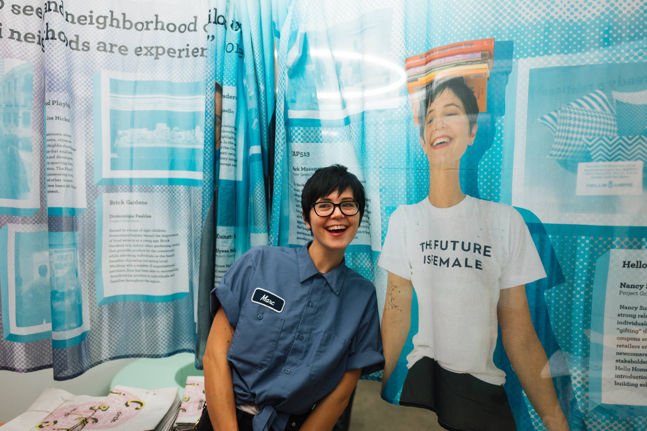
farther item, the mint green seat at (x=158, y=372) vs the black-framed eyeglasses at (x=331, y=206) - the mint green seat
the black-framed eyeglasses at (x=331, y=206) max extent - 0.4 ft
